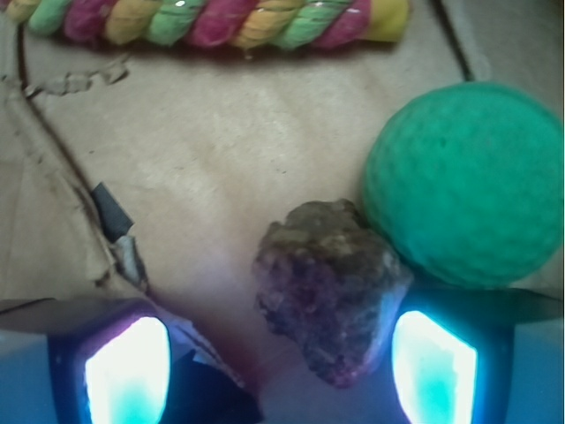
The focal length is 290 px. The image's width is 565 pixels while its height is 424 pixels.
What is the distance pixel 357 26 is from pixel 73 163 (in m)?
0.104

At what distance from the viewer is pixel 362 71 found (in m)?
0.096

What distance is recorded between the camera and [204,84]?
0.100m

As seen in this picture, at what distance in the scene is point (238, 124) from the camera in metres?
0.099

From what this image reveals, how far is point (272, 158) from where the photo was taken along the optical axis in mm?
99

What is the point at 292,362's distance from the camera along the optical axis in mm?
99

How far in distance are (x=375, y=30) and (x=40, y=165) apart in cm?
11.9

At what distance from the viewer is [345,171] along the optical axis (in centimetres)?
9.7

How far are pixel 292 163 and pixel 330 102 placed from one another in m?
0.024

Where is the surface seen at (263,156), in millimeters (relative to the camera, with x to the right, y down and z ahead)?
(-2, -20, 99)

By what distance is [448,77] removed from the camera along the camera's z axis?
0.095m

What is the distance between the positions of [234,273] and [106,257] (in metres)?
0.044

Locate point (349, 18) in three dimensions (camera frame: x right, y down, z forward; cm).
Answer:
(2.3, -5.6, 7.9)

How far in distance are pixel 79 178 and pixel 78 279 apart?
36 millimetres

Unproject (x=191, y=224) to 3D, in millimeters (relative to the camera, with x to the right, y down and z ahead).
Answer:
(-27, 3, 100)

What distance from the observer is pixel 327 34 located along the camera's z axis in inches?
3.34

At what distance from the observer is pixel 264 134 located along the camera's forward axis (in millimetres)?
99

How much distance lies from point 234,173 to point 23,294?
92mm
